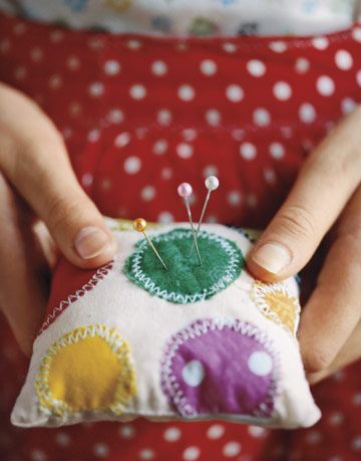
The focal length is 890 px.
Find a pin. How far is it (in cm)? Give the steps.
Position in the image: (186, 196)
Edge pixels: (183, 183), (200, 264)
Size in the image = √((200 − 183)² + (264 − 183)²) = 83 px
Physical size ≈ 3.0 cm
Distance = focal length × physical size ÷ size in the image = 890 × 3.0 ÷ 83 = 32.2 cm
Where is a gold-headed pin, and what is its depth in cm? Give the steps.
Position in the image: (141, 228)
Edge pixels: (136, 218), (166, 269)
Size in the image = √((166 − 136)² + (269 − 218)²) = 59 px
Physical size ≈ 2.1 cm
Distance = focal length × physical size ÷ size in the image = 890 × 2.1 ÷ 59 = 31.7 cm
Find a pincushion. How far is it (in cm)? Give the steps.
Position in the image: (167, 337)
Edge pixels: (35, 347), (294, 331)
Size in the image = √((294 − 35)² + (347 − 331)²) = 259 px
Physical size ≈ 8.6 cm
Distance = focal length × physical size ÷ size in the image = 890 × 8.6 ÷ 259 = 29.6 cm
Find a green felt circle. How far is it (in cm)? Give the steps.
Position in the image: (185, 266)
Edge pixels: (124, 269), (244, 262)
Size in the image = √((244 − 124)² + (269 − 262)²) = 120 px
Physical size ≈ 4.2 cm
Distance = focal length × physical size ÷ size in the image = 890 × 4.2 ÷ 120 = 31.1 cm
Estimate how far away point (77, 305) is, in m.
0.308
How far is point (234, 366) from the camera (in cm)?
28.8
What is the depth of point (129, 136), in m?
0.390
